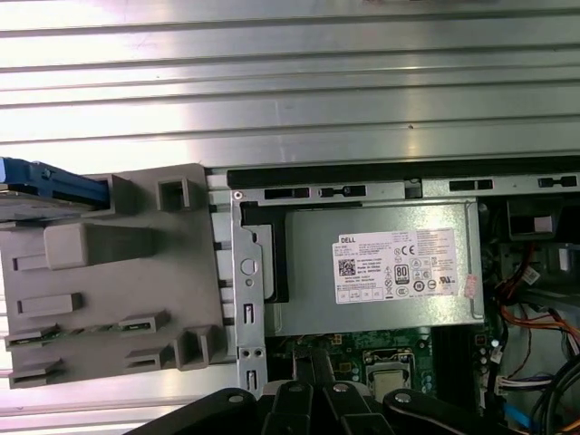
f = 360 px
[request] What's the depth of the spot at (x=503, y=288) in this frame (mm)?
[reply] 326 mm
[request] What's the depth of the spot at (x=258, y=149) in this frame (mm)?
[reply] 382 mm
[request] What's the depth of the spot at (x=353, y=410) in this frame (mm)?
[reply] 96 mm
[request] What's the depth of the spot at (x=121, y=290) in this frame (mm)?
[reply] 367 mm
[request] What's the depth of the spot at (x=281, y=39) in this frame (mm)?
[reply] 387 mm
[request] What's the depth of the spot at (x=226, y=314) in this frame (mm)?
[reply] 375 mm
